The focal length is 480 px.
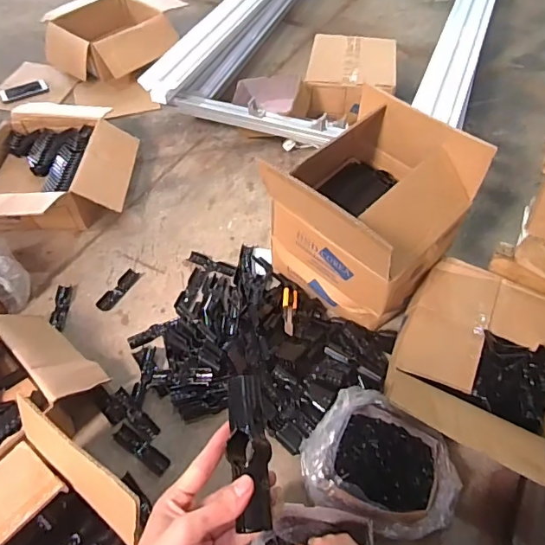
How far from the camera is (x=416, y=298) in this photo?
3.397 ft

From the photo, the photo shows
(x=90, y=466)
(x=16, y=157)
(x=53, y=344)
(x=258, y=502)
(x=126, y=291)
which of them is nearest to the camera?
(x=258, y=502)

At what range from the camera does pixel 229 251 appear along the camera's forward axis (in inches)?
49.00

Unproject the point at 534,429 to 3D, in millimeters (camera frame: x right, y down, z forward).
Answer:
(463, 278, 847)

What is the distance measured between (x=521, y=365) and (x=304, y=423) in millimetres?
424

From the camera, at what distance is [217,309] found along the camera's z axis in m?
1.10

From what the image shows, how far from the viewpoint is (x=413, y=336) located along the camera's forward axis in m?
0.93

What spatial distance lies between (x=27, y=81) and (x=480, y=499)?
6.079 feet

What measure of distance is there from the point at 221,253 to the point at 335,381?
0.46 m

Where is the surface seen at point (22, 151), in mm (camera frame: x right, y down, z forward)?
(-698, -337, 1363)

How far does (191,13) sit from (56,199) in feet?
3.82

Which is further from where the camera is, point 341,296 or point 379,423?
point 341,296

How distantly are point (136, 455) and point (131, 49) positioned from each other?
55.08 inches

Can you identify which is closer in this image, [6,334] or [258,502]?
[258,502]

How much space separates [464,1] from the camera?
1.71m

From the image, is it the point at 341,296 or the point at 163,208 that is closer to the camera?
the point at 341,296

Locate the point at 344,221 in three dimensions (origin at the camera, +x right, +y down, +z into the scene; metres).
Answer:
(0.121, -0.086, 0.814)

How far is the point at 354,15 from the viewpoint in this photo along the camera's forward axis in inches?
81.83

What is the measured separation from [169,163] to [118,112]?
0.712 feet

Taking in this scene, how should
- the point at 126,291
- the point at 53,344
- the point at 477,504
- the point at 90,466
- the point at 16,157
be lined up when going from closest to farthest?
the point at 90,466 < the point at 477,504 < the point at 53,344 < the point at 126,291 < the point at 16,157

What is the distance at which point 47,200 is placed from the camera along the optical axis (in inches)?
45.85

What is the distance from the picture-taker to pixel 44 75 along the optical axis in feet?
5.72

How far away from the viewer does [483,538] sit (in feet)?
2.75
